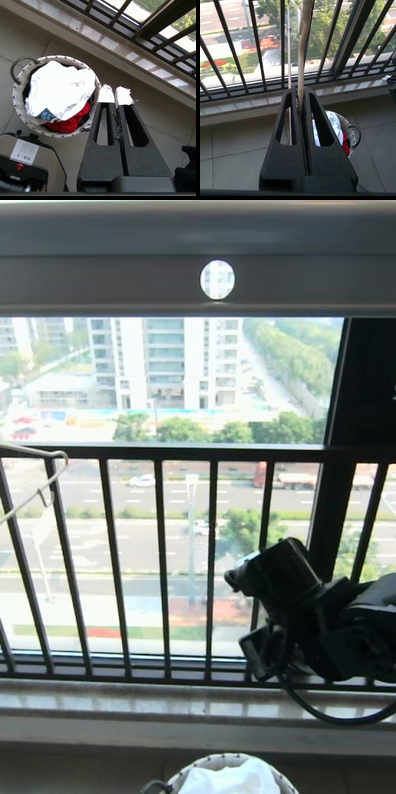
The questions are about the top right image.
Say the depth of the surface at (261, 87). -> 1.077 m.
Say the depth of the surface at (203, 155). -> 1.135 m.
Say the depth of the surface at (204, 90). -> 0.942 m.
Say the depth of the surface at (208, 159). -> 1.129 m.
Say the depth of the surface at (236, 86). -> 1.037 m.
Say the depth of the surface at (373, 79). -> 1.321 m.
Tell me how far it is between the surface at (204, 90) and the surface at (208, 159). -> 0.492 m.
